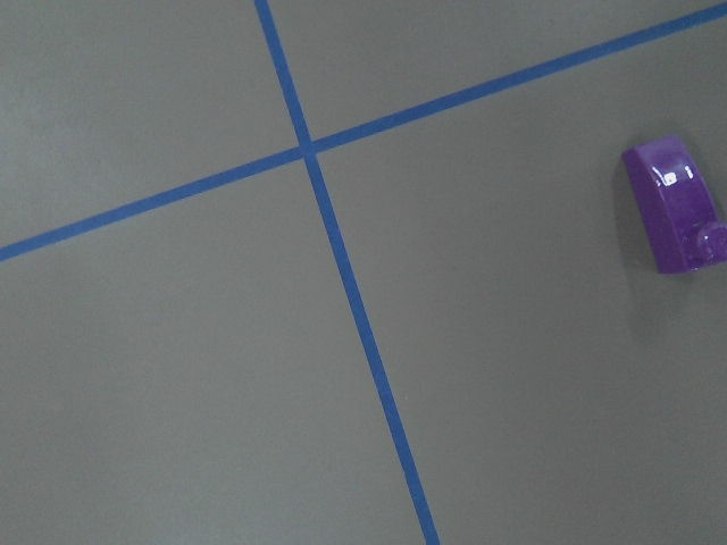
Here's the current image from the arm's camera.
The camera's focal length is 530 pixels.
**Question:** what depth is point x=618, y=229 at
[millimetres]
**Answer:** 399

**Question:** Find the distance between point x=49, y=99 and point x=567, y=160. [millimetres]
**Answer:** 409

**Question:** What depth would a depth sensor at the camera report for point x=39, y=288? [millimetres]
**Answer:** 417

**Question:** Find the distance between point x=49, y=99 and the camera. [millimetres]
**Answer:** 420

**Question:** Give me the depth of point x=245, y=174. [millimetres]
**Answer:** 411

